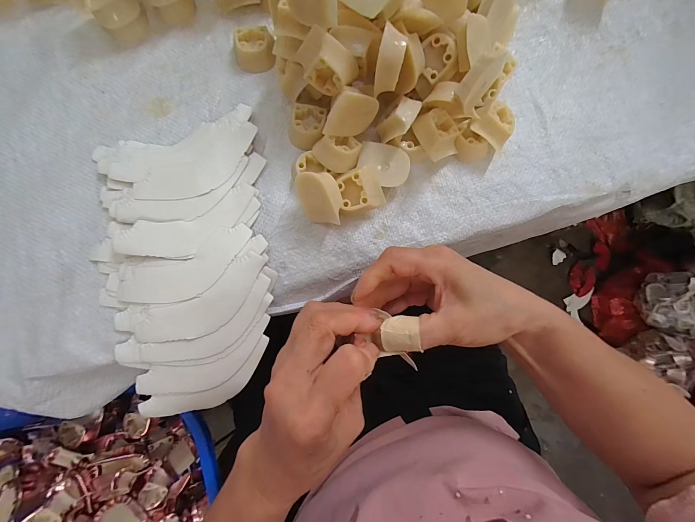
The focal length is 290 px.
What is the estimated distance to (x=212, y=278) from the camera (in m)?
0.246

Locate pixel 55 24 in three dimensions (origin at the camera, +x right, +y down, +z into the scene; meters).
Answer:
(-0.278, -0.225, 0.280)

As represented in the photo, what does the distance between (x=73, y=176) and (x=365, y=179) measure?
0.259 meters

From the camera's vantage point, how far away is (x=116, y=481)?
34.0cm

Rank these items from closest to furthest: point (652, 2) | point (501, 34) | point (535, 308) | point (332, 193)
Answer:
point (535, 308), point (332, 193), point (501, 34), point (652, 2)

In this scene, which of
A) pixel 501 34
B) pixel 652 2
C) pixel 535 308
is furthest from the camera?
pixel 652 2

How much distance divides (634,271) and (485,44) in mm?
1124

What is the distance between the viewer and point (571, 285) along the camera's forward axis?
1006 millimetres

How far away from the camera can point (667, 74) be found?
1.006 ft

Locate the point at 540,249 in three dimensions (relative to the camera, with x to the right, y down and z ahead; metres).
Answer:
(0.674, -0.040, 1.024)

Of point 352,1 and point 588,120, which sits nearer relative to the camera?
point 352,1

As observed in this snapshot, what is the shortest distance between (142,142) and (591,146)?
0.431 metres

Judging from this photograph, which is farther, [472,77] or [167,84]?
[167,84]

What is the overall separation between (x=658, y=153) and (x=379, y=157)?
28.3cm

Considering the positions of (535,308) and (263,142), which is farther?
(263,142)

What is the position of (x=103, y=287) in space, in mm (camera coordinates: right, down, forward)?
(-206, 22, 248)

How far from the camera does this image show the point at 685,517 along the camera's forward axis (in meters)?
0.178

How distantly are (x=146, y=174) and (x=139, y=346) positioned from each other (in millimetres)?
149

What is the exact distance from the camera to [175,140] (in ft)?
0.891

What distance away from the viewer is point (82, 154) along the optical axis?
26.4 centimetres

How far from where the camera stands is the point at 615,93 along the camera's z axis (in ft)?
0.985

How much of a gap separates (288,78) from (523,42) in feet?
0.816

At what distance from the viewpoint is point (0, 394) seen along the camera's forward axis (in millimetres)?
234
